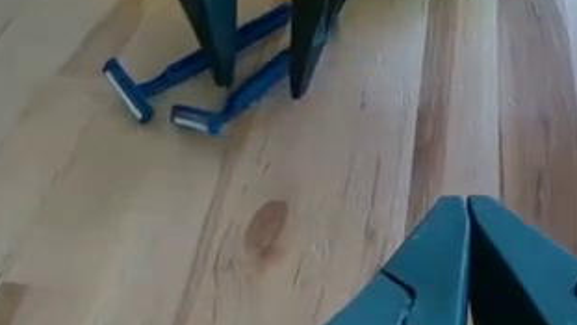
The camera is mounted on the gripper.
**Question:** Find the depth of the spot at x=212, y=38. Roughly is fine.
**Answer:** 0.33 metres

**Question:** Depth estimate for the spot at x=89, y=166, please. Roughly is fine.
**Answer:** 0.34 metres

**Question:** need distance the spot at x=195, y=49 to the spot at x=212, y=38
Roughly is fine.
**Answer:** 0.05 metres

**Question:** State how much farther from the camera the spot at x=30, y=60 is than the spot at x=553, y=277. Roughly is fine.
**Answer:** 0.33 metres

**Question:** i need the depth for the spot at x=288, y=77
Roughly is fine.
**Answer:** 0.35 metres

**Question:** Between the spot at x=431, y=104 and the spot at x=89, y=166, what's the distance? Roughly is fine.
**Answer:** 0.18 metres

